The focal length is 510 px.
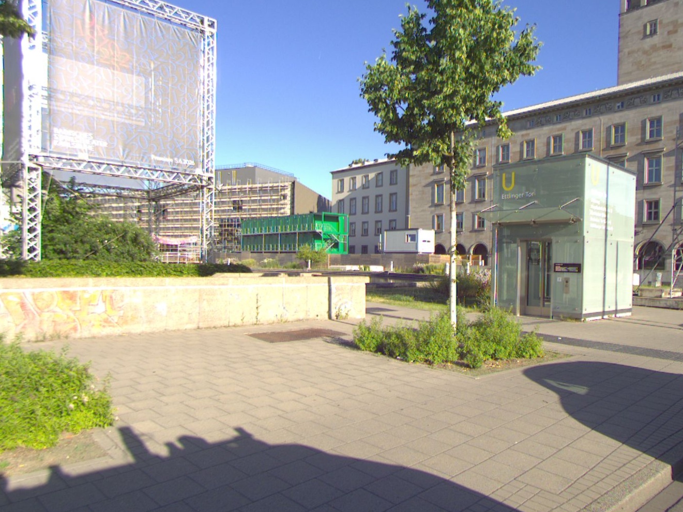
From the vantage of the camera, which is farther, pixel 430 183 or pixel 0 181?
pixel 430 183

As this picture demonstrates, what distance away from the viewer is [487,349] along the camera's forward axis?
7.38 metres

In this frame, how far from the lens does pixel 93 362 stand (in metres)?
6.45

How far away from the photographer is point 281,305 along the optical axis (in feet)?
34.9

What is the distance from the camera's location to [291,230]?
79.4 m

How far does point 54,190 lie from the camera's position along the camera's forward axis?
15.8 meters

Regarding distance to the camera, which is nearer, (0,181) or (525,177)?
(525,177)

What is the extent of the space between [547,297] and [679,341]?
645 centimetres

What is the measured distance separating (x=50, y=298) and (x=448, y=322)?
19.9 feet

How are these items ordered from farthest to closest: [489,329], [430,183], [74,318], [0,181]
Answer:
[430,183]
[0,181]
[74,318]
[489,329]

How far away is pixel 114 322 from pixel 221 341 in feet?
6.40

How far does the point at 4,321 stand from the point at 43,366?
2.15 meters

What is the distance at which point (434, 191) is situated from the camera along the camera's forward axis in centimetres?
7475

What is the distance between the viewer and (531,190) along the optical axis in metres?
14.2

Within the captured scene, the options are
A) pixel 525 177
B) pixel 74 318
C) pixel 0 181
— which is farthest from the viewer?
pixel 0 181

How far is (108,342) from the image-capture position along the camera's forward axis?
7.76 m

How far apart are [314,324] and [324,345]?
7.29 feet

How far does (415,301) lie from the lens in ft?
53.9

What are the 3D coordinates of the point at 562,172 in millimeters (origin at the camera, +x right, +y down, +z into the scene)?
(5925, -2132, 13546)

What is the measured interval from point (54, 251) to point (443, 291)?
42.5 feet

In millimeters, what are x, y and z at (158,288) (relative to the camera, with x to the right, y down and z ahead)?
(-3185, 550, 9077)

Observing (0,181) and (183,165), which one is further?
(0,181)

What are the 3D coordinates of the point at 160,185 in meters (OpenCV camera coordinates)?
(-6.78, -2.52, 19.62)
